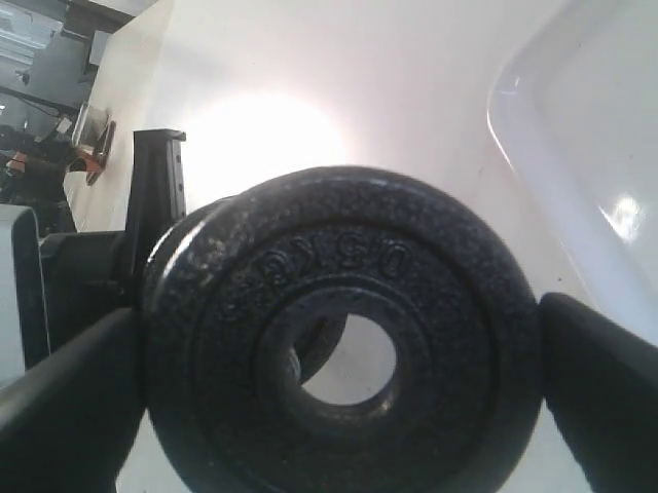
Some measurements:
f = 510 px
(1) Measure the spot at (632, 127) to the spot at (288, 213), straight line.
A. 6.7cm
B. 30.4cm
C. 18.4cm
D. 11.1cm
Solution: C
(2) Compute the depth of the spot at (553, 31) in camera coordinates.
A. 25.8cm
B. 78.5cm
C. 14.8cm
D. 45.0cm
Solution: A
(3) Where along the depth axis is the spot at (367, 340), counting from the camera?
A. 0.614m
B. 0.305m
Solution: B
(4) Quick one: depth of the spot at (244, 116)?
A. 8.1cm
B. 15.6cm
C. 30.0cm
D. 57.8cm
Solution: D
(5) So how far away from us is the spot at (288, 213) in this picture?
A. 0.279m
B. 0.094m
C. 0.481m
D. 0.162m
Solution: B
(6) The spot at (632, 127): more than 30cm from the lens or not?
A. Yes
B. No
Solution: B
